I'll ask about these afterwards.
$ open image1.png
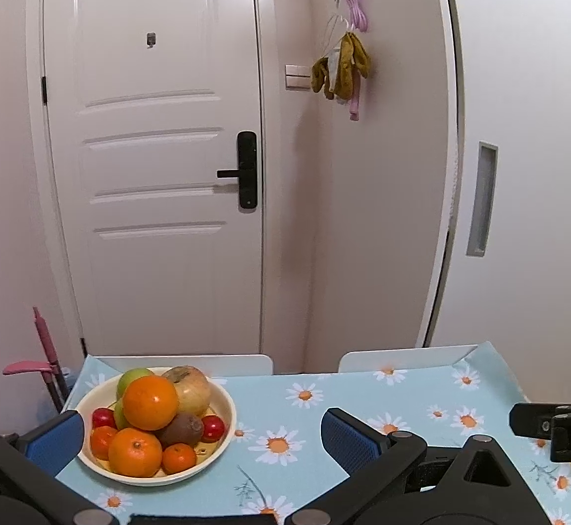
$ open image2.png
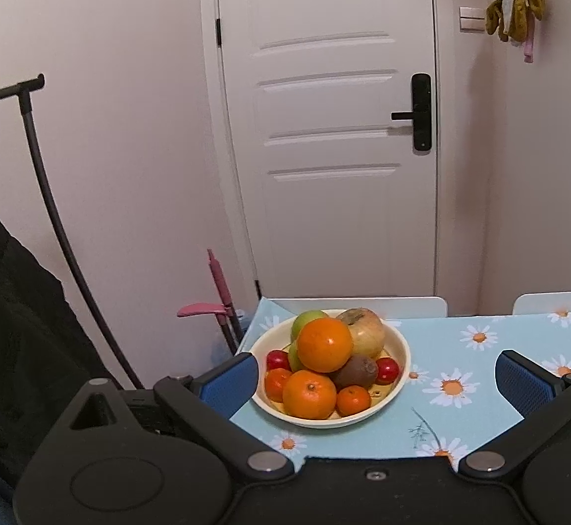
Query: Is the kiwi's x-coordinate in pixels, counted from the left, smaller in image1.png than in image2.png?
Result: yes
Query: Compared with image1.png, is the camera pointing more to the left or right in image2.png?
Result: left
